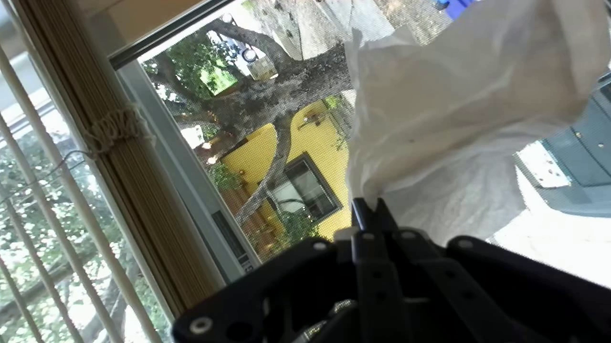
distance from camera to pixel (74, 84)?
22 centimetres
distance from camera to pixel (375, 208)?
16 centimetres
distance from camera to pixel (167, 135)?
31 centimetres
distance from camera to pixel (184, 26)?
28 centimetres
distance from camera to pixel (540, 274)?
10 centimetres
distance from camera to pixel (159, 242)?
21 centimetres
